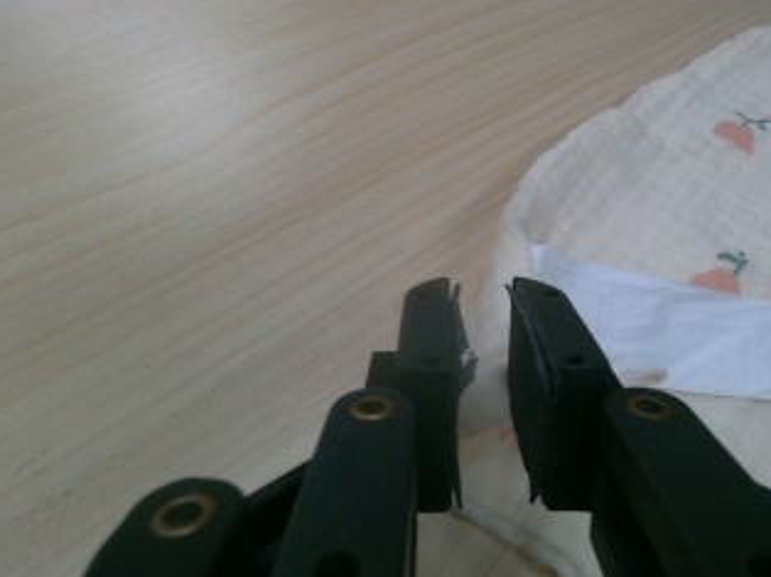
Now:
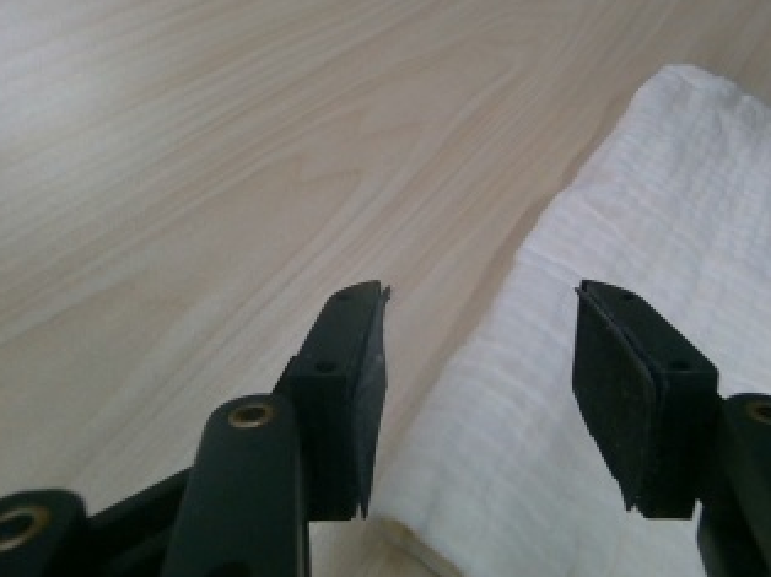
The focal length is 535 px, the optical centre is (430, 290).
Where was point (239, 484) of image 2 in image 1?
on the gripper
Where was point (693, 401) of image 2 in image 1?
on the gripper
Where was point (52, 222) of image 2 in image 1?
[390, 272]
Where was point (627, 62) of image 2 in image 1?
out of view
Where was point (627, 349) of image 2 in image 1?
on the gripper
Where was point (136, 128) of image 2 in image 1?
[459, 169]
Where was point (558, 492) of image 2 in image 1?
out of view
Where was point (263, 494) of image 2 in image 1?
on the gripper
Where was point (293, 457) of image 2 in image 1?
on the gripper
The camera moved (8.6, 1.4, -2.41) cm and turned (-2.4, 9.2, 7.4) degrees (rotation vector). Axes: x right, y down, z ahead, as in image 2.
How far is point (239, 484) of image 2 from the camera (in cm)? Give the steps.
Match in image 1: it moves with the camera, so can't triangulate
Depth ≈ 5.8 cm
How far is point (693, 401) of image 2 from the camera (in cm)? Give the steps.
Match in image 1: it moves with the camera, so can't triangulate
Depth ≈ 7.1 cm
